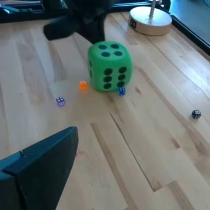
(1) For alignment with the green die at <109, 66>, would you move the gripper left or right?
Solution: left
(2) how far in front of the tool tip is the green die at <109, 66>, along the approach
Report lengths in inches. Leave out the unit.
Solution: 9.7
